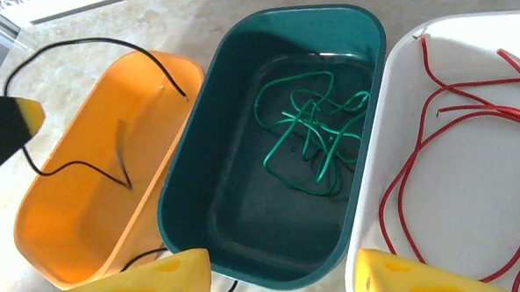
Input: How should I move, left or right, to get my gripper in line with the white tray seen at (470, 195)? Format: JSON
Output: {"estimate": "right"}
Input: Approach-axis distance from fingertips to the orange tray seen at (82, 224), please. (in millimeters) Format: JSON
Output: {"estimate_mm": 247}
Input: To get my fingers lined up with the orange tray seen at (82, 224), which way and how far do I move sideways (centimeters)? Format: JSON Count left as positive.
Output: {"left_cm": 23.1}
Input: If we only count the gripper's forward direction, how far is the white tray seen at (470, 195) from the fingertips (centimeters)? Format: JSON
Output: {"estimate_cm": 14.7}
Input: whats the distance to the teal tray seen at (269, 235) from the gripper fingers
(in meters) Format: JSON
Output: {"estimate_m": 0.223}
